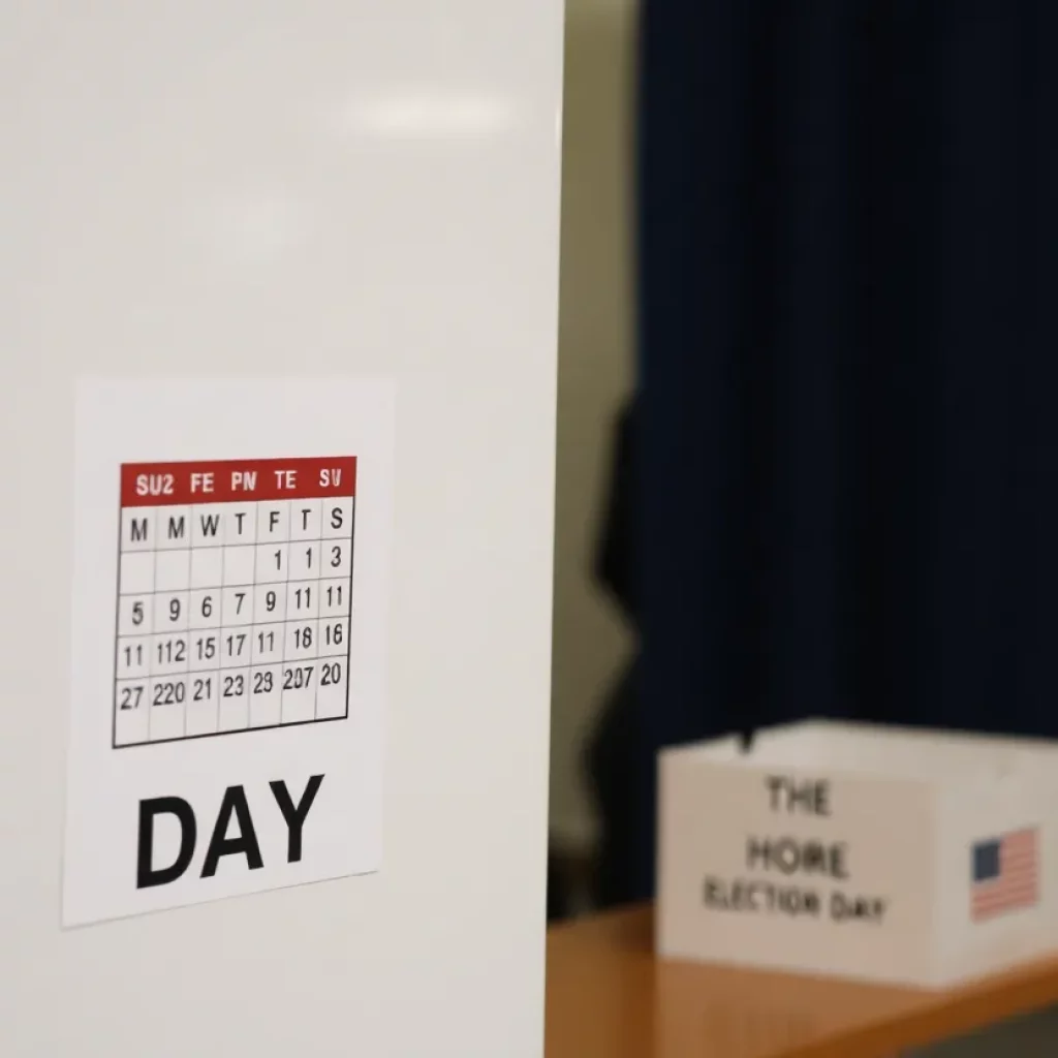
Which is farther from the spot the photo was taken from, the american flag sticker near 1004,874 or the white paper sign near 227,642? That would be the american flag sticker.
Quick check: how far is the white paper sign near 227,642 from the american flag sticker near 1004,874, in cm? It's about 148.6 cm.
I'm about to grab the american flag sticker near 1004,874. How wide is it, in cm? 11.1 cm
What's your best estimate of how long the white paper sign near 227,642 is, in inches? It's about 10.0 in long.
